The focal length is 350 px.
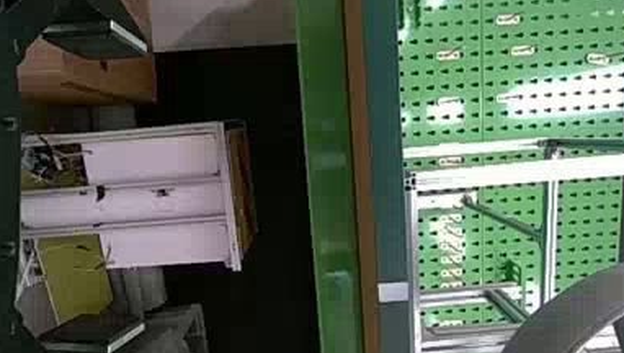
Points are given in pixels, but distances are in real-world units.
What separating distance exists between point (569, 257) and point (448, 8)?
0.97 metres

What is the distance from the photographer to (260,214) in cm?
126.7

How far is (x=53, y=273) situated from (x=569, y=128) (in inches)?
64.14

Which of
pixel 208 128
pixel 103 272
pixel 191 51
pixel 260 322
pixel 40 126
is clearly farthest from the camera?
pixel 260 322

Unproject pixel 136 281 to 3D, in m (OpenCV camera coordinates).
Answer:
(-0.585, 0.352, 1.163)

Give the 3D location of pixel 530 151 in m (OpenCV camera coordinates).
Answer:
(0.750, -0.087, 1.202)

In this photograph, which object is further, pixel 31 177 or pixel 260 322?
pixel 260 322

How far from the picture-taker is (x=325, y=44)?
1.441 ft

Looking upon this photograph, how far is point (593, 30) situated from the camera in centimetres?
115.8

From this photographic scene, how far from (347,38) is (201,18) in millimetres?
973

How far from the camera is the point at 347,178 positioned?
46.0 centimetres

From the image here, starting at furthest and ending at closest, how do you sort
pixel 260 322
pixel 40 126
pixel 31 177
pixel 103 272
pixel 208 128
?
pixel 260 322 → pixel 103 272 → pixel 40 126 → pixel 31 177 → pixel 208 128

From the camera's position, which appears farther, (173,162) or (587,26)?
(587,26)

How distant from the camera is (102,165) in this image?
0.83 meters

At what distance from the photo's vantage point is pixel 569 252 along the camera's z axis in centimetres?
124.1

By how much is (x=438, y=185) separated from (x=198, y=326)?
3.743 feet

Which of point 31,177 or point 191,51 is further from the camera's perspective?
point 191,51

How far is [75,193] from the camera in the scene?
83.7 cm

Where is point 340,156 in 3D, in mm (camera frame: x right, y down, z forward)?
(37, -26, 456)

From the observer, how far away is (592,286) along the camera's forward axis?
26.5 cm

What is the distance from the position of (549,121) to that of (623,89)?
0.27 meters

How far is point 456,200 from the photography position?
3.864ft

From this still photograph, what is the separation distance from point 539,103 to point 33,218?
1.52m
